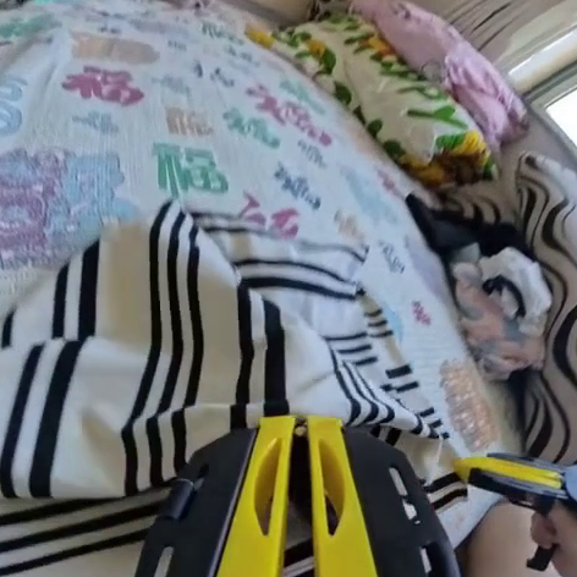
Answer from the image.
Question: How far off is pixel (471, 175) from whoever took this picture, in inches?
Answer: 50.1

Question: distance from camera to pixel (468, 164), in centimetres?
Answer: 123.4

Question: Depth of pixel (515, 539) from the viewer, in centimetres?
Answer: 37.7

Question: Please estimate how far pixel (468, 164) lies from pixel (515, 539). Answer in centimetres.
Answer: 127.6

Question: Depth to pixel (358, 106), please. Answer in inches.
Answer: 47.9

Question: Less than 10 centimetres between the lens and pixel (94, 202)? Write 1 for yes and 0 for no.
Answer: 0

